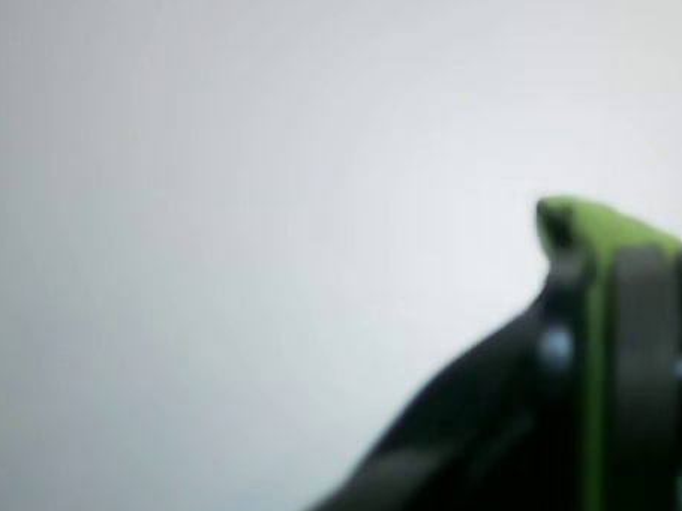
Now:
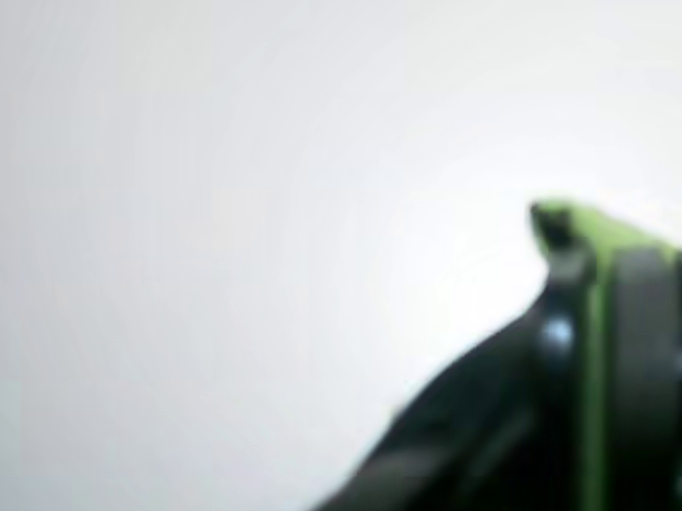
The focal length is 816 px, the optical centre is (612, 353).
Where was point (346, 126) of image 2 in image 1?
[248, 180]
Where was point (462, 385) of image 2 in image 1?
on the gripper
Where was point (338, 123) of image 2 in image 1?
[234, 175]
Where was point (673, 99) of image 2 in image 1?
out of view
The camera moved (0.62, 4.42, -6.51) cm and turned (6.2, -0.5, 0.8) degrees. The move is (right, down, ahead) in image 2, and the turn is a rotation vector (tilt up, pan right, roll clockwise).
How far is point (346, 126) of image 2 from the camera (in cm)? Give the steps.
In image 1: (248, 180)
Lens distortion: small
Without the rotation = (248, 180) rotated by (-6.2, 0.5, -0.8) degrees = (261, 276)
Disparity in y = 276 - 126 = 150 px
Pixels from centre = 276 - 353 = -77 px
Depth = (focal length * move down - pixels from centre * move ahead) / disparity = (816 * 4.42 - (-77) * (-6.51)) / 150 = (3606.72 - 501.27) / 150 = 3105.45 / 150 = 20.7 cm
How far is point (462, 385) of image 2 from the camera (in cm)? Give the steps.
In image 1: it moves with the camera, so can't triangulate
Depth by eye ~ 9.2 cm
